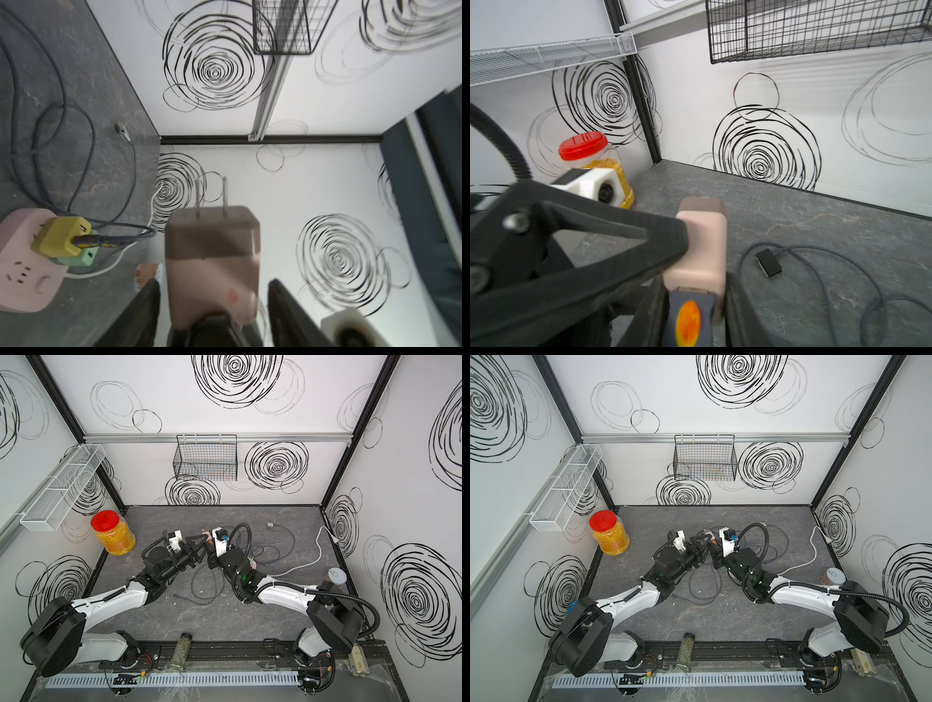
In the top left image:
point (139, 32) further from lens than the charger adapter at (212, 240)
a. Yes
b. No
a.
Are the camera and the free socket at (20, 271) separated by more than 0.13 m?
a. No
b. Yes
b.
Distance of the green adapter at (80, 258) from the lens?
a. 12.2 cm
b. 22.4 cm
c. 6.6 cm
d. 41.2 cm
b.
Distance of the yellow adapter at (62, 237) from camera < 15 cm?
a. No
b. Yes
a.
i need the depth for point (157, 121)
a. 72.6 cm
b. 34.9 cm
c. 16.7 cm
a.
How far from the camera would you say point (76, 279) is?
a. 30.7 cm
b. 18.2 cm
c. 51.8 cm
a.
